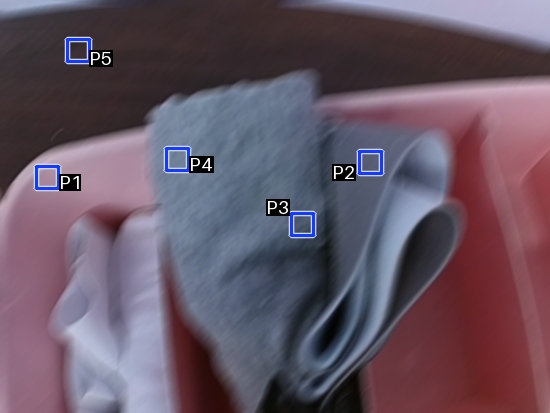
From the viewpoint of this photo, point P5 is 0.260 m away.
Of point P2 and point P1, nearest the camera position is point P2.
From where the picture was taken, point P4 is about 0.092 m away.
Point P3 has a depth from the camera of 0.093 m.
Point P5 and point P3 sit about 0.270 m from each other.
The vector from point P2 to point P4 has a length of 0.047 m.
